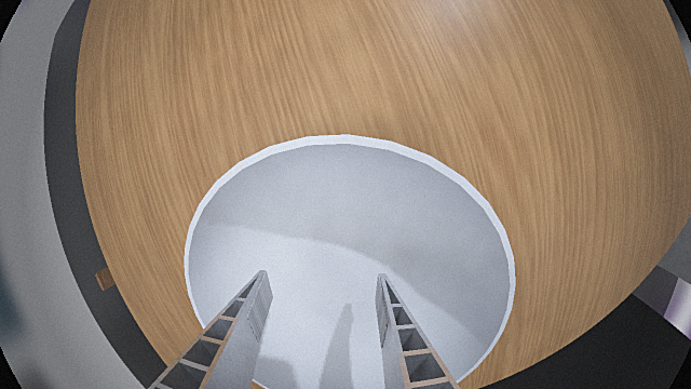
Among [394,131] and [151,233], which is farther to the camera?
[151,233]

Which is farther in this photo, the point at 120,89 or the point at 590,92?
the point at 120,89

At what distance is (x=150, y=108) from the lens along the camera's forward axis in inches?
5.14

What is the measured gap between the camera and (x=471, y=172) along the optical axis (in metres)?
0.12

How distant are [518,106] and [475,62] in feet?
0.12

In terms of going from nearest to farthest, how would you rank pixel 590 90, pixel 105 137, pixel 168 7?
pixel 590 90 < pixel 168 7 < pixel 105 137

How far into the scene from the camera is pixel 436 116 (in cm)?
11.2

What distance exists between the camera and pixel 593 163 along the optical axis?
101 millimetres

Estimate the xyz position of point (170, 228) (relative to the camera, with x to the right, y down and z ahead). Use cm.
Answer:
(-13.6, 2.6, 14.6)

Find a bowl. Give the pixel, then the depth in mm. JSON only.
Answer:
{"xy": [338, 252], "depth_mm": 128}

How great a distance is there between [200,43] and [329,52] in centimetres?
9.7

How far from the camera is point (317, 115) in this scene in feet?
0.39

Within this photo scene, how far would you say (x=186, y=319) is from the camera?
6.44 inches

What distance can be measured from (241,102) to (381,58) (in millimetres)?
84

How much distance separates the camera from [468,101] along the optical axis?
0.357 feet

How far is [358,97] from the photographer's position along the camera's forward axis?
11.5cm

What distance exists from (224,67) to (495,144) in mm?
169

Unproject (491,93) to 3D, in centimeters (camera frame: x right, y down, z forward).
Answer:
(8.2, -5.7, 10.6)
